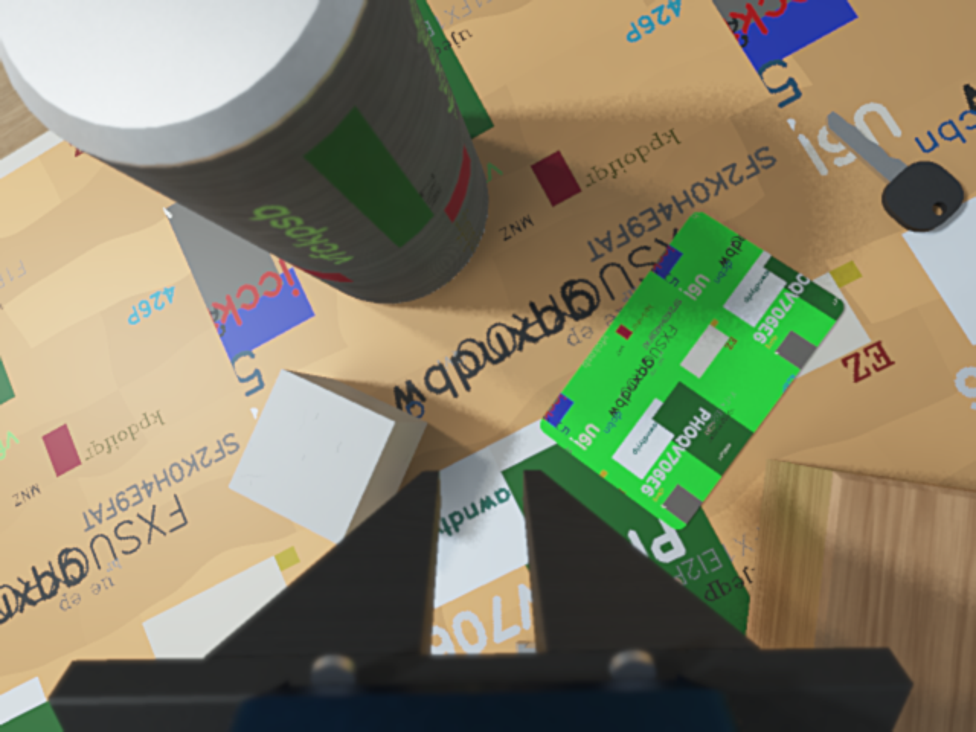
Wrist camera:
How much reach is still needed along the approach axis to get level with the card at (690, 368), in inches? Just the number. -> 3
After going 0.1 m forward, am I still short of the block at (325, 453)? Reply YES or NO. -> NO.
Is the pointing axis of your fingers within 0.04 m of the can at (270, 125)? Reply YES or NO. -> NO.
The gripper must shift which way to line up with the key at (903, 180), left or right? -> right
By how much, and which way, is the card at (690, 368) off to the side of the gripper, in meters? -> 0.06 right
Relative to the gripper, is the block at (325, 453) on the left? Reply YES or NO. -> YES.
